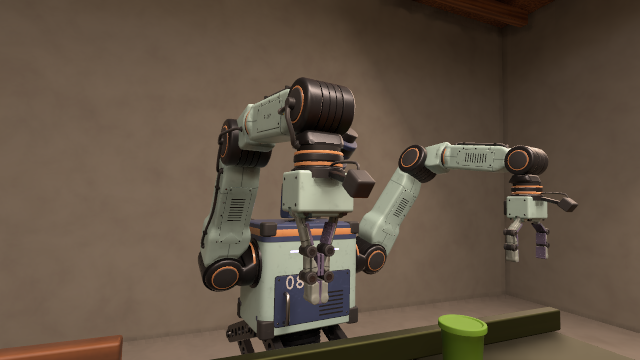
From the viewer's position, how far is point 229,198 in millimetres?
723

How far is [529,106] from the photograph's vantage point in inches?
150.33

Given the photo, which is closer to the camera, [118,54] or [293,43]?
[118,54]

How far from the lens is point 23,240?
89.10 inches

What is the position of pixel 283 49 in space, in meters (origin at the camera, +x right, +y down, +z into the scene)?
(-0.331, -1.182, 3.056)

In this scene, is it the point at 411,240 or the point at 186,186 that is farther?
the point at 411,240

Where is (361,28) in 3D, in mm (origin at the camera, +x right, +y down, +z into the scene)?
(417, -1524, 3393)

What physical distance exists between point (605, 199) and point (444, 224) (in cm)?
142.7

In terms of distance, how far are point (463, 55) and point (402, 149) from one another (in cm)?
144.7

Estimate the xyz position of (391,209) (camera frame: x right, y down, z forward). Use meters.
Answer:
(0.216, 0.089, 1.019)

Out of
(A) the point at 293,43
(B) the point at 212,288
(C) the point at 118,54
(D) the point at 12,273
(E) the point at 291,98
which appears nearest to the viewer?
(E) the point at 291,98

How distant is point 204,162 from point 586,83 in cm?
366.9

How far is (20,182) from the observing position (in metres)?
2.273

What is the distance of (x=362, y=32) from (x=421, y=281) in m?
2.625

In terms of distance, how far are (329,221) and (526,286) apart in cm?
419.1

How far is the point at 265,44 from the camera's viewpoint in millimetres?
2992

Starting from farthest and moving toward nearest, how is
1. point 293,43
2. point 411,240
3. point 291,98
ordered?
point 411,240 > point 293,43 > point 291,98

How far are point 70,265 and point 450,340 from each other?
270.6 cm

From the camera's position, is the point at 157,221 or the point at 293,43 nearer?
the point at 157,221

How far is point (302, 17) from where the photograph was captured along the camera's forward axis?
314.5 cm

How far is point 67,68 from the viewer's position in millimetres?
2409

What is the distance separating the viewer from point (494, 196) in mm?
4001

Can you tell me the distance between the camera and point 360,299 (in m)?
3.233
